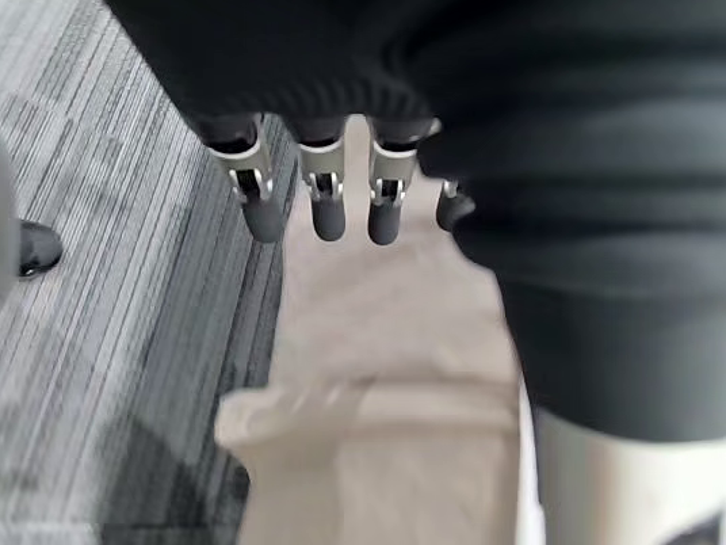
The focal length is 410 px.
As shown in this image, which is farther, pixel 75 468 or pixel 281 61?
pixel 75 468

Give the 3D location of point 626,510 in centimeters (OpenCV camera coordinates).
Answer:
(4.1, 3.7, 6.5)

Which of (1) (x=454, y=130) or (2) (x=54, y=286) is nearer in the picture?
(1) (x=454, y=130)

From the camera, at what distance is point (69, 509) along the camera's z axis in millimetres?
485

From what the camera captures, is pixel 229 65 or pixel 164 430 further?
pixel 164 430

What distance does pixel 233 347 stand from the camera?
0.634 meters

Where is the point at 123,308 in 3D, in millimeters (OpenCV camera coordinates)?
(-341, 51, 578)

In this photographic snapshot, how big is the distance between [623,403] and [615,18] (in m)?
0.050

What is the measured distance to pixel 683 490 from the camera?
2.44 inches

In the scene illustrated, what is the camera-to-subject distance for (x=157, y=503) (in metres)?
0.528

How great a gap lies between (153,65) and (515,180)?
0.229 feet

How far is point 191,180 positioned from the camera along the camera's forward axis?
2.248 feet

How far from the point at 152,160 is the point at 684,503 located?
2.466 feet

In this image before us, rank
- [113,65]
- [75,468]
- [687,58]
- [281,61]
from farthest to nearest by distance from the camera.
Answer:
[113,65] → [75,468] → [281,61] → [687,58]

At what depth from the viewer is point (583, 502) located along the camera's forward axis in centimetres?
6.9

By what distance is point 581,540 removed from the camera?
7.0 centimetres

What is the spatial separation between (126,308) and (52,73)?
15.65 inches

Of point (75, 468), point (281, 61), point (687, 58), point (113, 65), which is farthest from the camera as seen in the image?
point (113, 65)

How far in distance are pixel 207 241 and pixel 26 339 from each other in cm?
26.9

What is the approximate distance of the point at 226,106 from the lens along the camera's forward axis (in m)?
0.086

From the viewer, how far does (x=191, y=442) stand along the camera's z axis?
22.34 inches

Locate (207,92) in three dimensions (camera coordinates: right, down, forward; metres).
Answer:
(-0.031, -0.036, 0.082)

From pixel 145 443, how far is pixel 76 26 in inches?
26.77
